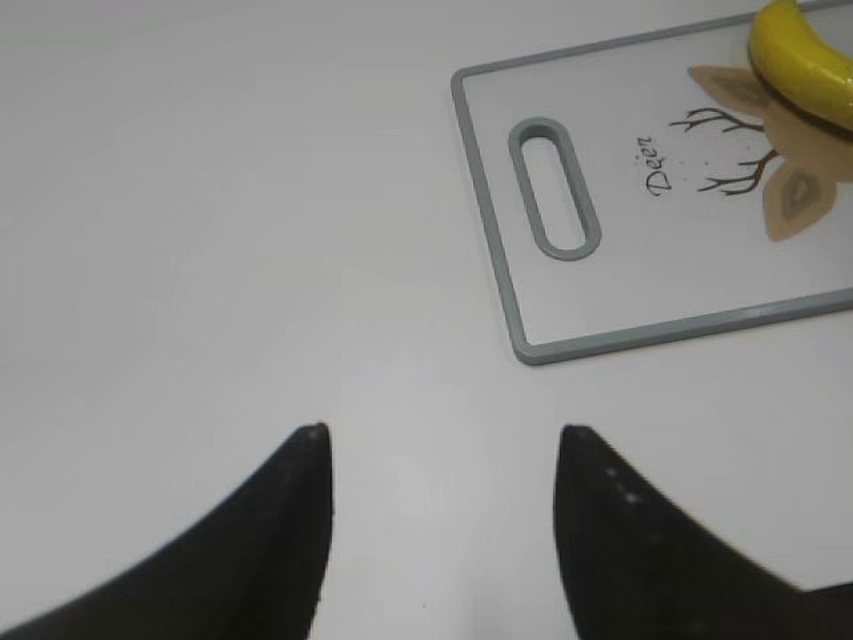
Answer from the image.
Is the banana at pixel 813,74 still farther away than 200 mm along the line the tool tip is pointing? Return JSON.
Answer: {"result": true}
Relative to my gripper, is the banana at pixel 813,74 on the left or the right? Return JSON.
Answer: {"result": "right"}
